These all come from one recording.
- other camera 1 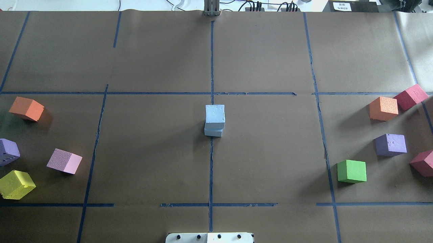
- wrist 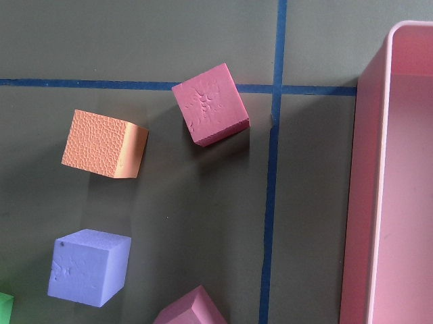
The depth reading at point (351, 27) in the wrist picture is 352 millimeters.
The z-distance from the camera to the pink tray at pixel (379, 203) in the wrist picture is 247 millimeters.
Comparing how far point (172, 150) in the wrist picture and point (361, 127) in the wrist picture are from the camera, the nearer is point (361, 127) in the wrist picture.
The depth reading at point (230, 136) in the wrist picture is 365 millimeters.
